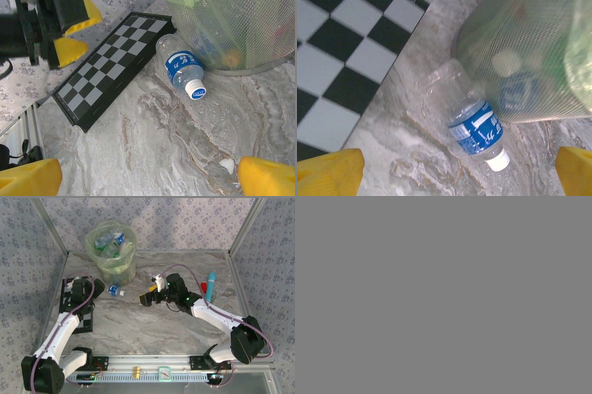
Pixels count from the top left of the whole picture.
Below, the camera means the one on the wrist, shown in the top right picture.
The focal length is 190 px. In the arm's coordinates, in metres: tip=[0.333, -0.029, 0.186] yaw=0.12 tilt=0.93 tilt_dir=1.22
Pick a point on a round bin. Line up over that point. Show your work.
Round bin: at (527, 67)
Where the gripper would land: (385, 156)
Offset right in the picture ≈ 0.098 m
Offset up in the picture ≈ 0.085 m
Picture right, in the arm's axes = (cos(yaw), sin(yaw)) = (cos(0.12), sin(0.12)) = (0.993, 0.120)
Picture up, in the arm's axes = (-sin(yaw), cos(yaw)) = (-0.120, 0.993)
Move = offset right · picture right + offset up · picture up = 0.098 · (0.993, 0.120) + 0.085 · (-0.120, 0.993) = (0.087, 0.096) m
Target = tip + move = (0.333, -0.029) + (0.087, 0.096) = (0.420, 0.067) m
Distance to move = √(0.087² + 0.096²) = 0.130 m
Lined up already (within 0.02 m)? 0.130 ≥ 0.02, so no
